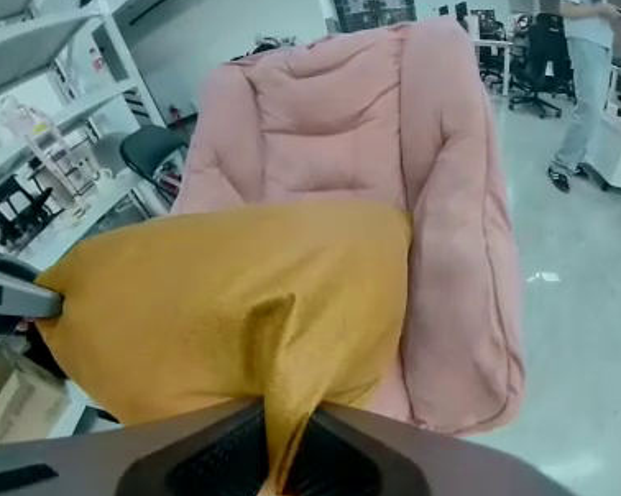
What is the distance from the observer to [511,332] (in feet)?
0.644

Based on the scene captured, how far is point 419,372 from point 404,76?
558mm

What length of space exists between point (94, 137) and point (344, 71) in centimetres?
168.3

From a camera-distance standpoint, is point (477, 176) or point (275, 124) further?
point (275, 124)

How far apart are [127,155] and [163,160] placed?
8.08 inches

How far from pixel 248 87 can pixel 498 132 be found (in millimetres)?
575

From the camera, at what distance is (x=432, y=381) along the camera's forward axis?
0.762ft

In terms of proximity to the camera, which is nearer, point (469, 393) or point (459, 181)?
point (469, 393)

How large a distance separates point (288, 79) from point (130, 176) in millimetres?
944

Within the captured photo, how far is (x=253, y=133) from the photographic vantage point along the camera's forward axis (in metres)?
0.611

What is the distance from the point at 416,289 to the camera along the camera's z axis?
11.89 inches

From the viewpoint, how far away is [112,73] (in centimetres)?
88.9

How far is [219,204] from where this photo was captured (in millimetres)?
539

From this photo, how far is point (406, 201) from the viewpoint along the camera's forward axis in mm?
529

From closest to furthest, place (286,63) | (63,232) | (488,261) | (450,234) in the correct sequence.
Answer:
(488,261)
(450,234)
(286,63)
(63,232)

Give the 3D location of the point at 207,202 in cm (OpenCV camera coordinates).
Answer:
(-22.8, -10.4, 52.4)

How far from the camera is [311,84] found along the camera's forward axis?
0.536 m

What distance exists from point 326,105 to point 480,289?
50.5 cm

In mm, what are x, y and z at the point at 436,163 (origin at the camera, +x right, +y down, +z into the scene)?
(220, -149, 409)

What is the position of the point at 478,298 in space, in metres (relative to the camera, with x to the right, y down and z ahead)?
(0.176, 0.048, 0.231)

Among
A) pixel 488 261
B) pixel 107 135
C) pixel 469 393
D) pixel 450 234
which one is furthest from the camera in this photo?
pixel 107 135

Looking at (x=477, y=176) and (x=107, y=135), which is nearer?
(x=477, y=176)

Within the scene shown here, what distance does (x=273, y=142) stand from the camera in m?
0.617
